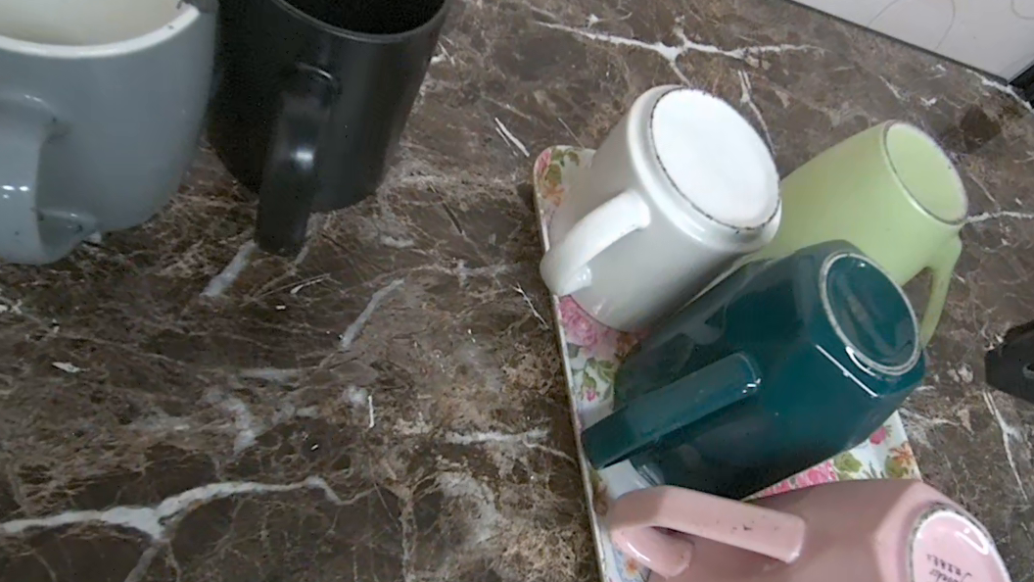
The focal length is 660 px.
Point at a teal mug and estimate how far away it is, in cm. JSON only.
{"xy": [783, 364], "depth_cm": 23.0}
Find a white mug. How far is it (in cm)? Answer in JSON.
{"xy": [673, 205], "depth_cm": 26.8}
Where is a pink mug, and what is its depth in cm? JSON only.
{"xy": [835, 581], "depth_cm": 20.3}
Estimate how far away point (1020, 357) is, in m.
0.286
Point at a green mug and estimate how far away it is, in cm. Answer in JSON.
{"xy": [874, 193], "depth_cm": 30.5}
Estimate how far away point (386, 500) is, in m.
0.253
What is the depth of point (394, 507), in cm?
25.3
